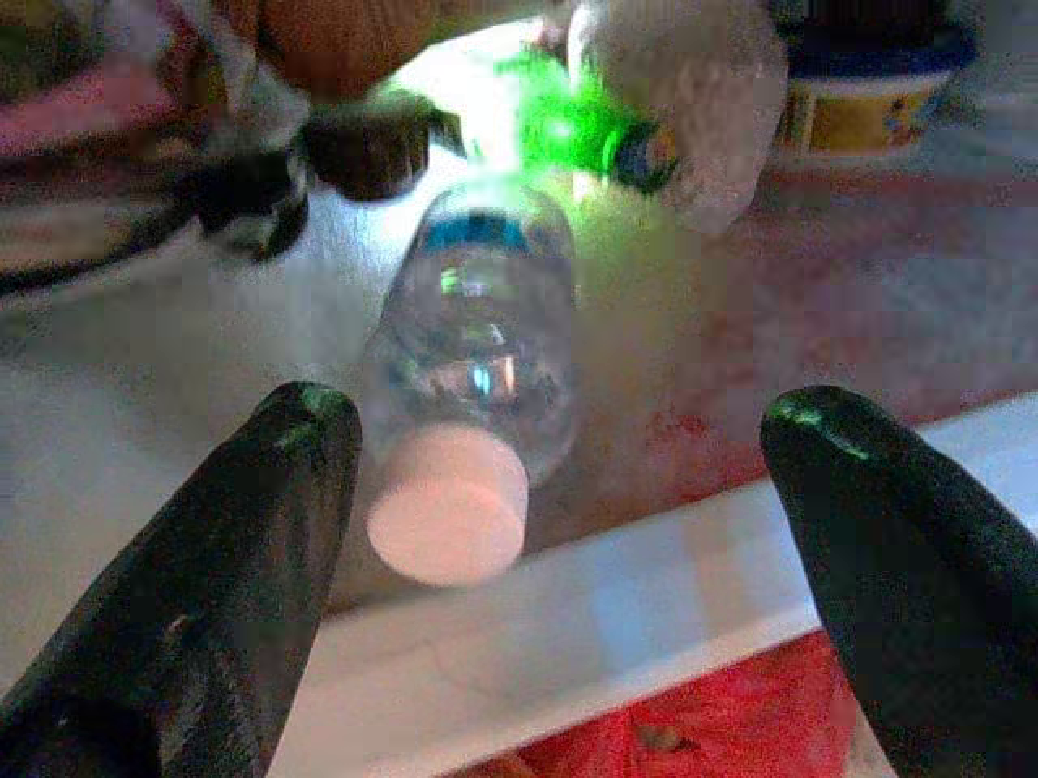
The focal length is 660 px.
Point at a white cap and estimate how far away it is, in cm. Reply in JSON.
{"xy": [448, 511], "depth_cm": 9.9}
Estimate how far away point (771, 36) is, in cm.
30.0
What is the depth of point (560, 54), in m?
0.31
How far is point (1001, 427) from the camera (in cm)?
16.8
